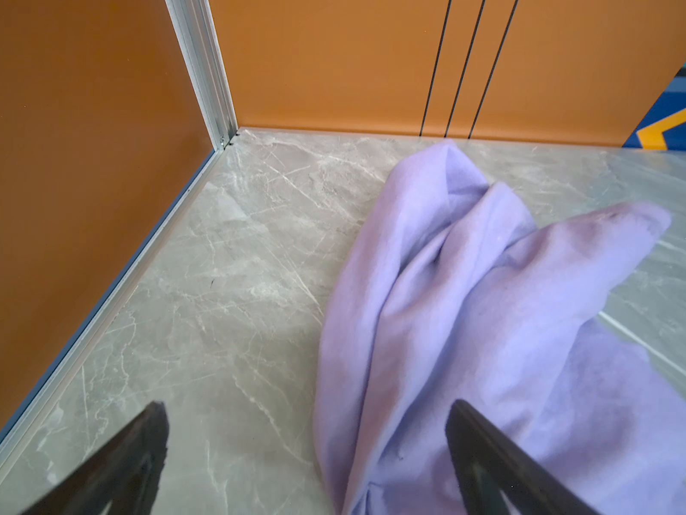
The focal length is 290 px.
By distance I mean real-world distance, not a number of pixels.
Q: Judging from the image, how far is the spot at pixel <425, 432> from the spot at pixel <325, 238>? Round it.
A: 0.20 m.
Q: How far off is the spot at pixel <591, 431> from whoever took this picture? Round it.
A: 0.17 m.
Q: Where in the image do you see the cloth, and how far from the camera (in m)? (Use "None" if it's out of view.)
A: <486, 312>, 0.18 m
